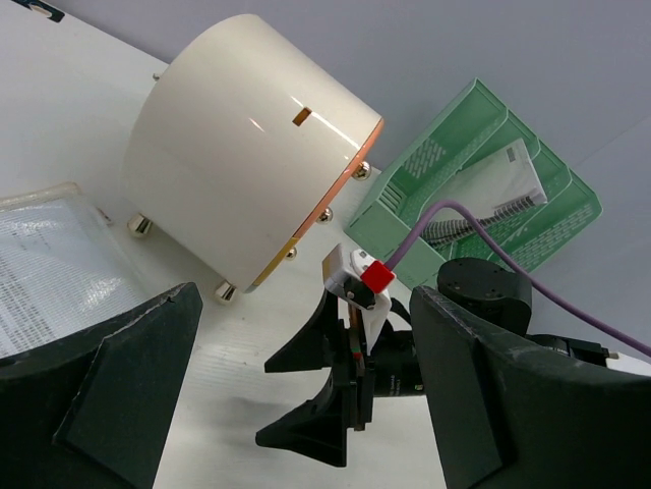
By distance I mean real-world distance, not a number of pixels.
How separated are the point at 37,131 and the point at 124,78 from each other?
0.603 ft

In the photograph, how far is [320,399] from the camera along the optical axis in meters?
0.310

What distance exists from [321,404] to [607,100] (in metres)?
0.909

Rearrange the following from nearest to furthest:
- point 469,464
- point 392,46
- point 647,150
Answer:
1. point 469,464
2. point 392,46
3. point 647,150

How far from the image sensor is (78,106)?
0.517 m

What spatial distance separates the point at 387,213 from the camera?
647 mm

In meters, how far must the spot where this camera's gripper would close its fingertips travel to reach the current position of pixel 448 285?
0.183

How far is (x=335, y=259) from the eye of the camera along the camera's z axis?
31.1cm

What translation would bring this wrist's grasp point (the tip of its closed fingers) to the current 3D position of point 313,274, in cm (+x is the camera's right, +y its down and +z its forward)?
(-0.1, 2.2, 44.2)

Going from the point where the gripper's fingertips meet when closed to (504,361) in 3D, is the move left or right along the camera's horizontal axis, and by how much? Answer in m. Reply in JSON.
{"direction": "right", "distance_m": 0.042}

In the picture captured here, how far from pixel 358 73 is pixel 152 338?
73.3cm

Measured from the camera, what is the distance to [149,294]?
42.7cm

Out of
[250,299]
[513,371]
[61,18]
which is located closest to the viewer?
[513,371]

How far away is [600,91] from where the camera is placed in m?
0.810

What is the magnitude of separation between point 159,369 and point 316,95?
0.298 meters

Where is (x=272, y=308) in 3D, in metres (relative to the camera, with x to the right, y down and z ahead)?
(-0.059, 0.077, 0.514)

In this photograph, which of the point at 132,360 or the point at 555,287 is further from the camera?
the point at 555,287

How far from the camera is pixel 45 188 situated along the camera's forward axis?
42.6 centimetres

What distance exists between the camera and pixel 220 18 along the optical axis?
64.3 cm

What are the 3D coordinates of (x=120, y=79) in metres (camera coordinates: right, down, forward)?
(-0.295, -0.251, 0.591)

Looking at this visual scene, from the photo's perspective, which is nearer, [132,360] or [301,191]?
[132,360]

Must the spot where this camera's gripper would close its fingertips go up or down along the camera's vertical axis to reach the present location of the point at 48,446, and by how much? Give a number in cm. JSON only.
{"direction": "down", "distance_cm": 1.8}

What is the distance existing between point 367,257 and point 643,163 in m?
0.842

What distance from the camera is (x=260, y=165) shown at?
1.071ft

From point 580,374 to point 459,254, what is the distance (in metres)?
0.849

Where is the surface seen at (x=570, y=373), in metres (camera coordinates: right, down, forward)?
(0.043, 0.021, 0.067)

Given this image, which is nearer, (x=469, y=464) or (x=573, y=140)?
(x=469, y=464)
